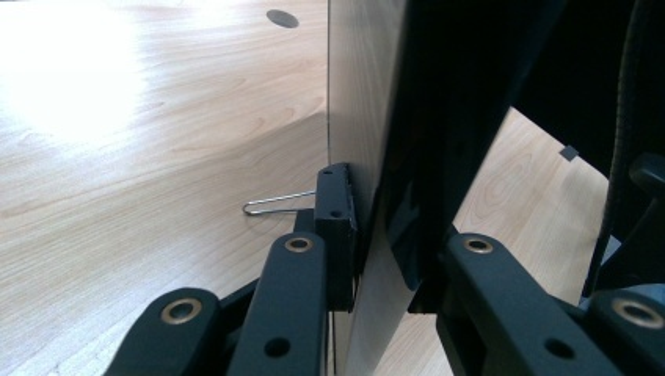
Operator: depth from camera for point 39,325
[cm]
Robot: It's roughly 19.0 centimeters from the lens.
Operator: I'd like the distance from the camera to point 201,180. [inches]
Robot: Roughly 11.1 inches.
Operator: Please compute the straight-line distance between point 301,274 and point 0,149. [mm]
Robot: Around 295 millimeters.
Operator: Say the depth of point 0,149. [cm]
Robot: 24.3 centimeters or so.
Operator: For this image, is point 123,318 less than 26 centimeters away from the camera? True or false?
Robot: True.
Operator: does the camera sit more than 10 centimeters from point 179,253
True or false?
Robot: True.
